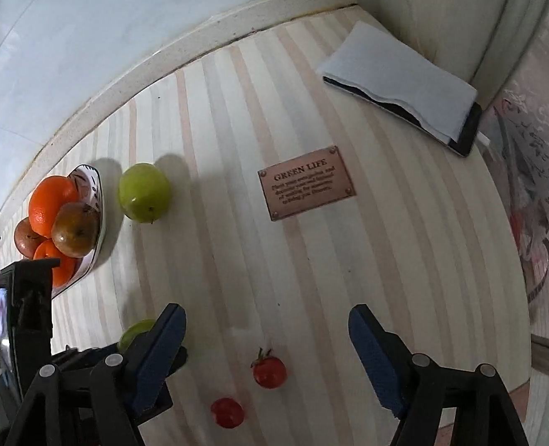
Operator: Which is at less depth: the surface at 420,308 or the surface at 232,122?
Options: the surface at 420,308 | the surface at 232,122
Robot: the surface at 420,308
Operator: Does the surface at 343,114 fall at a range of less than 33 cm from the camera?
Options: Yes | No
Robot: Yes
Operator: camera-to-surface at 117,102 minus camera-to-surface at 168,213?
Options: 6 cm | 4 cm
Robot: 6 cm
